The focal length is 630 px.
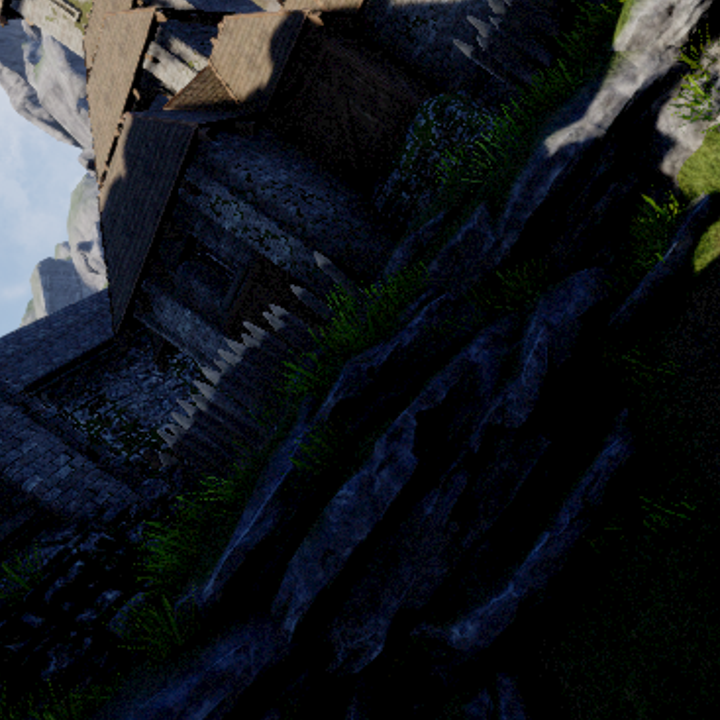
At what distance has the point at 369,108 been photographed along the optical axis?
16674 millimetres

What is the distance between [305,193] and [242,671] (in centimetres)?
1156

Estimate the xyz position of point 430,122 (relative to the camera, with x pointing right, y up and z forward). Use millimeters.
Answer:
(1838, 6099, 15484)

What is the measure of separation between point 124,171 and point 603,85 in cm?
1387

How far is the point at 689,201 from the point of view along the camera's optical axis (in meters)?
9.40

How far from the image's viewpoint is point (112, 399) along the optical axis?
2933 cm

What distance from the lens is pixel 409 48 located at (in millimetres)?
18404

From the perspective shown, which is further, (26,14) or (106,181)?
(26,14)

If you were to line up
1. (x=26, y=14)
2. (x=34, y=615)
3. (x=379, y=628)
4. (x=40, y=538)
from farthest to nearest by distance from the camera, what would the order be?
(x=26, y=14) > (x=40, y=538) > (x=34, y=615) > (x=379, y=628)

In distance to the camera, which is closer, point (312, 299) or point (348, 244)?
point (312, 299)

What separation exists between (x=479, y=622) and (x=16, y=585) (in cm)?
644

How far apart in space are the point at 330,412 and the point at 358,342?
1.15 metres

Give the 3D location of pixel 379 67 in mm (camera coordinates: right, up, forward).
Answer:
(589, 8203, 17008)

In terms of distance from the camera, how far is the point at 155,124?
55.1 feet

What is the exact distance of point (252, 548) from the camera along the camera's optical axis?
8.41m

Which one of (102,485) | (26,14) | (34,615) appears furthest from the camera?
(26,14)

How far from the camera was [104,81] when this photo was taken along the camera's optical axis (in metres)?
24.1

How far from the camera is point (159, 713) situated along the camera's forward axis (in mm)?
7749

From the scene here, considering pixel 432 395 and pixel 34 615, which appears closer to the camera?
pixel 432 395

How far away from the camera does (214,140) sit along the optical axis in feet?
49.4

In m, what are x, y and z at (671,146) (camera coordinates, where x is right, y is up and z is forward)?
(5.11, 3.51, 9.33)

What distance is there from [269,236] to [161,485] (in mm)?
6703

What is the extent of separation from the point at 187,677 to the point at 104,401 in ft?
75.2
